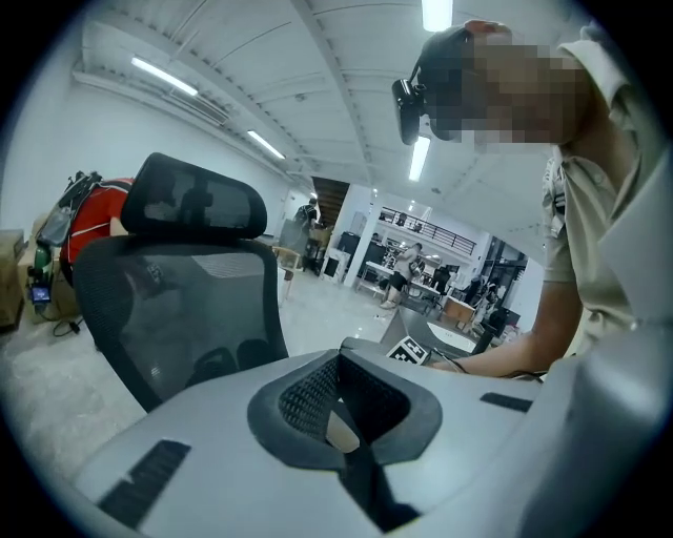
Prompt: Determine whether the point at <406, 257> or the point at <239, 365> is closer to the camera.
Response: Closer: the point at <239, 365>

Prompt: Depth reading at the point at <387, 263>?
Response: 13.7 feet or so.

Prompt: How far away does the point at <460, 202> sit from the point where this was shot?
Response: 9.7 feet.

